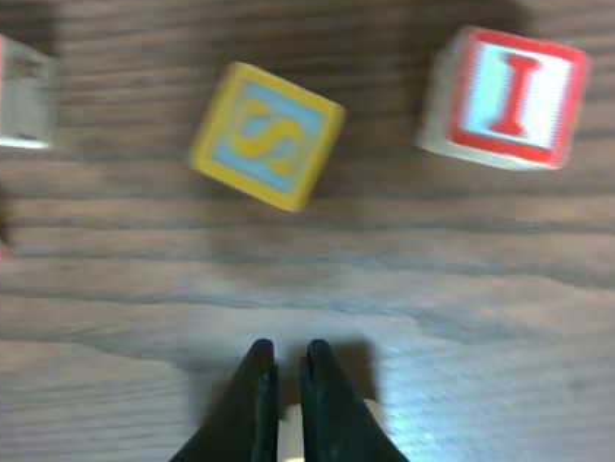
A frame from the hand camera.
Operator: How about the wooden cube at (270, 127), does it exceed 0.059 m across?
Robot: No
